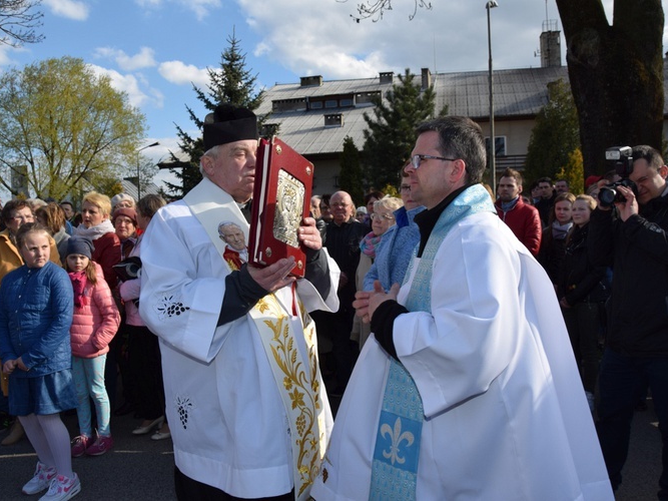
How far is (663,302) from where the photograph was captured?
3450 millimetres

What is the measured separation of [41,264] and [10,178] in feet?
118

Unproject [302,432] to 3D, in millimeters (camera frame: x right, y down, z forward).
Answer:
(-123, 719, 2375)

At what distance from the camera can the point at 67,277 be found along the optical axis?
4.38 metres

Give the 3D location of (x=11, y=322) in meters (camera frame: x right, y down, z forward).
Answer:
(-2.31, 0.51, 4.26)

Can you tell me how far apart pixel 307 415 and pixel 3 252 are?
4222 millimetres

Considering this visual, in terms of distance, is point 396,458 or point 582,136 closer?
point 396,458

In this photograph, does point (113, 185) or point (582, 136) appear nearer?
point (582, 136)

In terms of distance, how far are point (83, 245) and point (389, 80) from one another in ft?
132

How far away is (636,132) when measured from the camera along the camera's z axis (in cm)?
688

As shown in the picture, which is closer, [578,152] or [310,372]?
[310,372]

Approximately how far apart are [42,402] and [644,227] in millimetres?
3936

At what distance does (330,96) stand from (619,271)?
39.0 meters

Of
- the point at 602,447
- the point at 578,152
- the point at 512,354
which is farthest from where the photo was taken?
the point at 578,152

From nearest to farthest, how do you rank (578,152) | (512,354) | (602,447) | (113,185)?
1. (512,354)
2. (602,447)
3. (578,152)
4. (113,185)

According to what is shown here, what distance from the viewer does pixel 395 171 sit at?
3221cm

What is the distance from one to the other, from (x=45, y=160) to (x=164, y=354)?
125 ft

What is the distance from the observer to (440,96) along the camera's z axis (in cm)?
3799

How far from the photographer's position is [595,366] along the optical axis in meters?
5.83

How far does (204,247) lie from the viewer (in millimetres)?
2404

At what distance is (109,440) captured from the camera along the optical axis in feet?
16.9

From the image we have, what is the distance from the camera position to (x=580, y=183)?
1971 centimetres

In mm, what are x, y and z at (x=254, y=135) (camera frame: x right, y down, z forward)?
(-342, -495, 2593)
